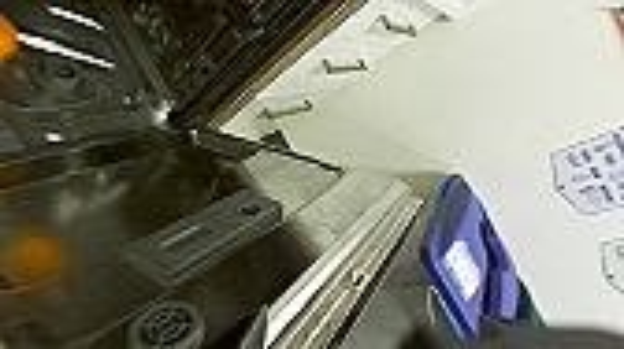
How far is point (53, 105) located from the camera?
0.676 metres

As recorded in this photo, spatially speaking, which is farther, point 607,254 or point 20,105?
point 607,254

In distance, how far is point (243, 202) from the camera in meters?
0.422

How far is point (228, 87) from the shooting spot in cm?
74.9

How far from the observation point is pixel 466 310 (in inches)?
25.64

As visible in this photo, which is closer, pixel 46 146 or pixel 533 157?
pixel 46 146

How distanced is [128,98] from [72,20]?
0.680 feet

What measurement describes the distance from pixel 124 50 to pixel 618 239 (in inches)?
51.63

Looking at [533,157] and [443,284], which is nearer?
[443,284]

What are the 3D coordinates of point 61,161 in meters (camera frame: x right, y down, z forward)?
(-0.466, -0.024, 0.626)

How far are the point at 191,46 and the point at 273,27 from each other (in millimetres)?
218

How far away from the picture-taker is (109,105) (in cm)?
75.7

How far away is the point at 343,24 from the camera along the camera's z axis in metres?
0.635

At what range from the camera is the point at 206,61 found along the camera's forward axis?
0.752 meters

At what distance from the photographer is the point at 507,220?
3.101ft

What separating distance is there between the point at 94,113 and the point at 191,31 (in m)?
0.275

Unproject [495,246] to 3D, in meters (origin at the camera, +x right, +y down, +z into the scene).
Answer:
(0.466, 0.184, 0.853)
